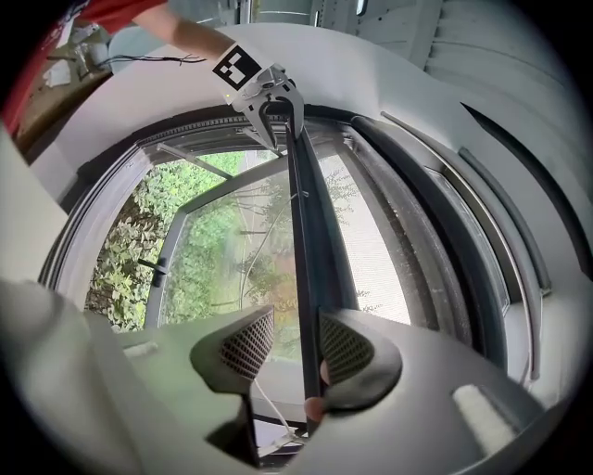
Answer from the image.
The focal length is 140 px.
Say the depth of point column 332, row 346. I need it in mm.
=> 74
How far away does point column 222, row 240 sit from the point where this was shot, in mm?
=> 426
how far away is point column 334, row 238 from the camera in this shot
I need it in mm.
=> 119
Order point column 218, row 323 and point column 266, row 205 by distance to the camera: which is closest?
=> point column 218, row 323
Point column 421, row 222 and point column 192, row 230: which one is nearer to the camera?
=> point column 421, row 222
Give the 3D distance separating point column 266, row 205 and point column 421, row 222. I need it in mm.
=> 379
